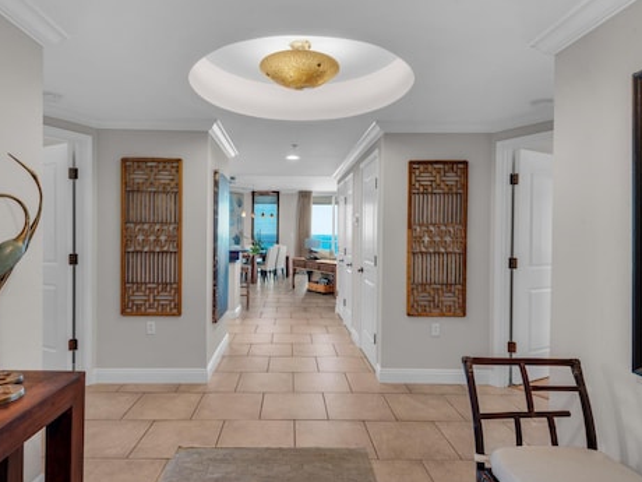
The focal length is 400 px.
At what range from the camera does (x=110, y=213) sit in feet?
11.0

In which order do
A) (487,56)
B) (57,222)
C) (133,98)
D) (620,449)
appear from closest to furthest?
(620,449) < (487,56) < (133,98) < (57,222)

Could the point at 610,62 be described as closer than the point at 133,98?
Yes

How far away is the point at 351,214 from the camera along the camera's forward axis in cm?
557

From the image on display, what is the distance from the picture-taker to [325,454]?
240cm

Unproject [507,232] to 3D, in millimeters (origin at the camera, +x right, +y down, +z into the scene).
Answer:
(1593, -75, 3567)

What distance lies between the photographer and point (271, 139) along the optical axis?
13.5 ft

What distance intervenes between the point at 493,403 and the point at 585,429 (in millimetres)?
1649

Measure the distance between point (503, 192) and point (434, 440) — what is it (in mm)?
2109

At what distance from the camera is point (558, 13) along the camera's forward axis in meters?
1.78

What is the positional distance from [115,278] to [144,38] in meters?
2.20

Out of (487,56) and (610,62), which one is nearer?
(610,62)

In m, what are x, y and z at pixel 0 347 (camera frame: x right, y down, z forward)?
(-1.37, 0.45, 1.59)

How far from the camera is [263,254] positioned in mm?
11139

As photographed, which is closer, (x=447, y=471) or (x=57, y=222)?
(x=447, y=471)

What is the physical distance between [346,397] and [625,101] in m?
2.62

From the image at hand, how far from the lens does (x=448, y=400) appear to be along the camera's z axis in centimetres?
331

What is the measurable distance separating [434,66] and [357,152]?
2.26 meters

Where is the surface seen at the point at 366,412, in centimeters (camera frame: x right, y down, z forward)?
(32, 128, 301)

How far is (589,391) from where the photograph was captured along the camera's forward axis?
182 cm

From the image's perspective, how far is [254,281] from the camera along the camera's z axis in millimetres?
9433

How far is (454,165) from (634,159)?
81.9 inches

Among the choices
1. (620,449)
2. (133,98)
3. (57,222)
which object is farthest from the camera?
(57,222)
